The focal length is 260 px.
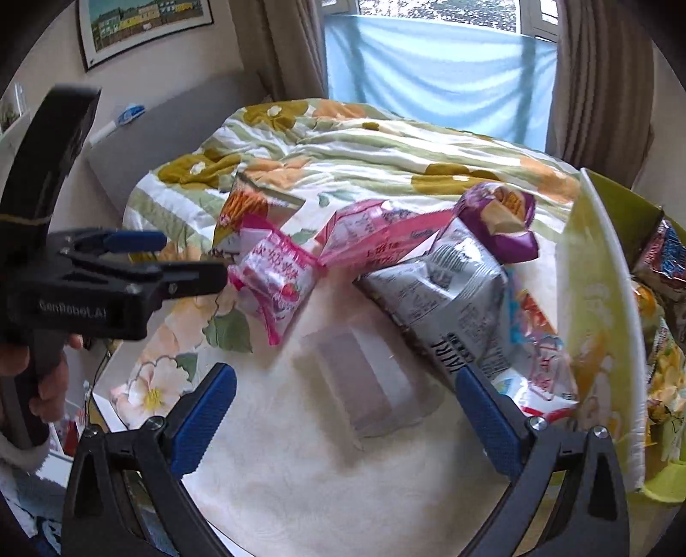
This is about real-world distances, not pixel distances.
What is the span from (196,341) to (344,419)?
179 millimetres

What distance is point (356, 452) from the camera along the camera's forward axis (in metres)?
0.168

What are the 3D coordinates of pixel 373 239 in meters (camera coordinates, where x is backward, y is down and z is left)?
(-0.205, -0.041, -0.023)

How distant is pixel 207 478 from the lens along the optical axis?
15.7 centimetres

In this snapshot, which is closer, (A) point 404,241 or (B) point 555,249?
(A) point 404,241

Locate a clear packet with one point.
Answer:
[365,381]

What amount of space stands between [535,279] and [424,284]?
0.176 m

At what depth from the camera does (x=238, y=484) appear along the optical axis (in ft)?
0.509

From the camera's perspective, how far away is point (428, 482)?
0.146 m

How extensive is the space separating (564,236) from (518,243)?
0.122 m

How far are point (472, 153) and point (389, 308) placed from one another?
0.837 metres

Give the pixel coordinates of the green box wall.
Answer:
(600, 300)

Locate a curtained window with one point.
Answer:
(437, 77)

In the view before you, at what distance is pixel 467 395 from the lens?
101 millimetres

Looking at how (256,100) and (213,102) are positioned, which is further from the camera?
(256,100)

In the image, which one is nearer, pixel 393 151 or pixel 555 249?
pixel 555 249

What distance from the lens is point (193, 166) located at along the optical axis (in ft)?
2.575

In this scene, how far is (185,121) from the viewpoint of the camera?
0.843 meters

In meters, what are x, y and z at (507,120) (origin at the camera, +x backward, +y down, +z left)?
(-0.950, -0.897, -0.851)

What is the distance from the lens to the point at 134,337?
0.071 meters
